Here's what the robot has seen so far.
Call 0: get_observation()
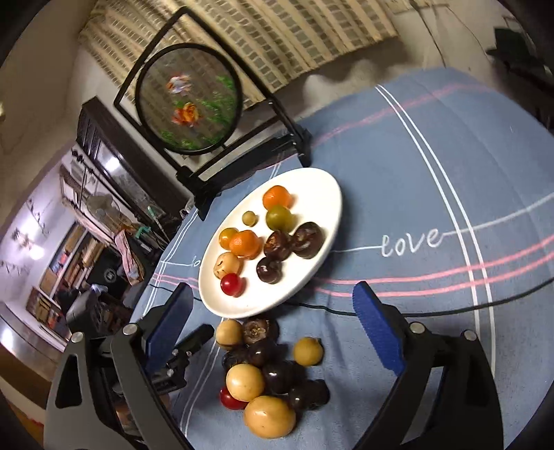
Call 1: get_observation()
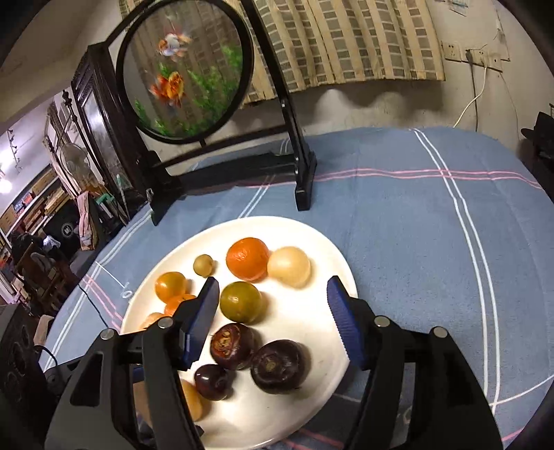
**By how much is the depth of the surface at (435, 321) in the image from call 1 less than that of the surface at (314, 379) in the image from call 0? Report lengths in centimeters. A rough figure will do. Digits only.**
3

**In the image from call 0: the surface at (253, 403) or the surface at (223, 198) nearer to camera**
surface at (253, 403)

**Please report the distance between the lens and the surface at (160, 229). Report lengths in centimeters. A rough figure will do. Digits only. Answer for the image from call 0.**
175

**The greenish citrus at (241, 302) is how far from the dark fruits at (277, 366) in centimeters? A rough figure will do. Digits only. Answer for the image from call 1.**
6

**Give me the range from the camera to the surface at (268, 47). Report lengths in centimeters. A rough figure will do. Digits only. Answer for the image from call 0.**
70

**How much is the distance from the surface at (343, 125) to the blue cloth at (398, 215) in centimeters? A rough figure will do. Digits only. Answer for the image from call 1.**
79

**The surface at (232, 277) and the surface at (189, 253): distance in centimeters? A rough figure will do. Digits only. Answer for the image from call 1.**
8

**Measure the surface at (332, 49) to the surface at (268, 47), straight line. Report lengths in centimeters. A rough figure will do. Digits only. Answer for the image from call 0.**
28

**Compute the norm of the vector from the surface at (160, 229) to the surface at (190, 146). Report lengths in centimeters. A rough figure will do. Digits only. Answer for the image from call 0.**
151

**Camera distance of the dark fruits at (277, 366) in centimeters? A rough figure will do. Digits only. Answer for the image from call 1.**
12

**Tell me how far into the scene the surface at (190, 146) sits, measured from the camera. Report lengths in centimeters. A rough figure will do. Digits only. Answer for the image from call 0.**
51

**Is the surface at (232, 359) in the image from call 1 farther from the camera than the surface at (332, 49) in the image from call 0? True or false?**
False

